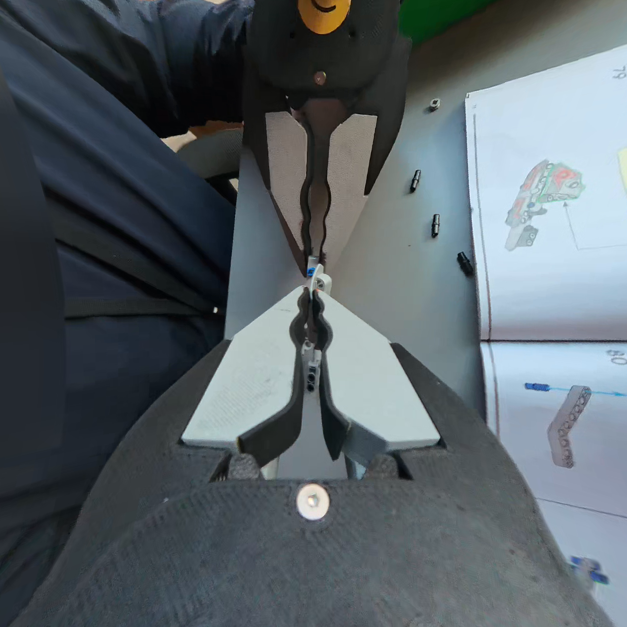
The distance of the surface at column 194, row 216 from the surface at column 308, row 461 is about 27.0 cm.
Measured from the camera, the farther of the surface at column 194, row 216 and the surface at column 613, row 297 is the surface at column 194, row 216.
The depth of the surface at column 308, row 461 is 22.0 cm.
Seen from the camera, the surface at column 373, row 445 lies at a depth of 6.5 cm.
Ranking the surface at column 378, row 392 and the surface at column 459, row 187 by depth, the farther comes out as the surface at column 459, row 187.
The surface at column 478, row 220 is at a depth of 19.0 cm.
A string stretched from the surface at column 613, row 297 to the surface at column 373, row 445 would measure 17.4 cm.
